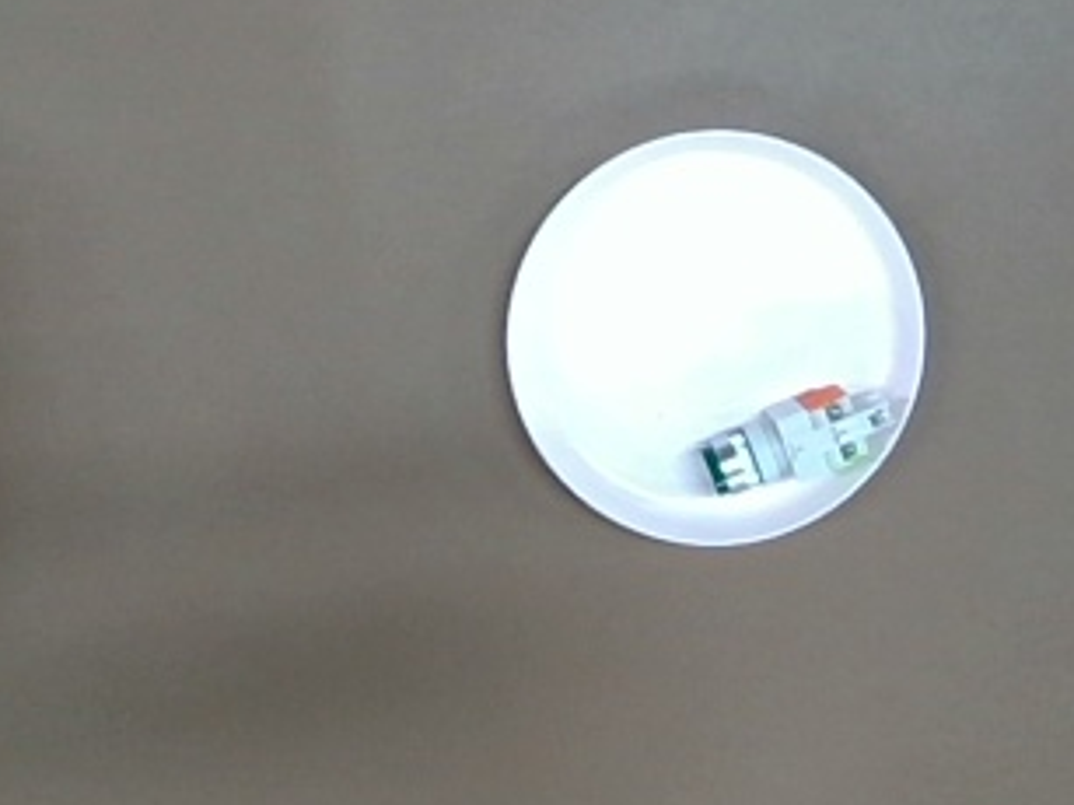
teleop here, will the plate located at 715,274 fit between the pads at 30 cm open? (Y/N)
Y
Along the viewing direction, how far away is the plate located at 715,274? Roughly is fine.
61 cm
